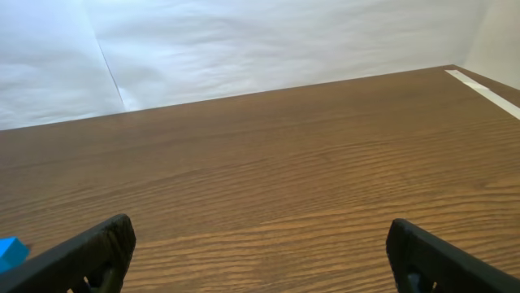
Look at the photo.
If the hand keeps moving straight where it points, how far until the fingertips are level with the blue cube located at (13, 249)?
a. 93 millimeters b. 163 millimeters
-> a
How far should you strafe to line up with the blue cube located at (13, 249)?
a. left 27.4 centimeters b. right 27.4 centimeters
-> a
